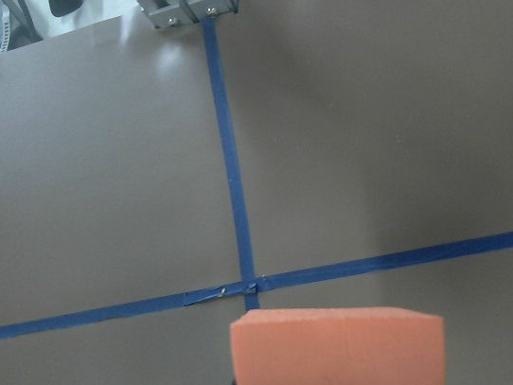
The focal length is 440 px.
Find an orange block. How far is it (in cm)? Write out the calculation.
Position in the image: (332, 380)
Edge pixels: (236, 380), (443, 380)
Size in pixels = 443 - 236 = 207 px
True size: about 5.7 cm
Distance = focal length * true size / size in pixels = 440 * 5.7 / 207 = 12.1 cm
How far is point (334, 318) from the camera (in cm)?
12.4
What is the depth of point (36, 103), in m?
0.365
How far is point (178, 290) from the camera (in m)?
0.317
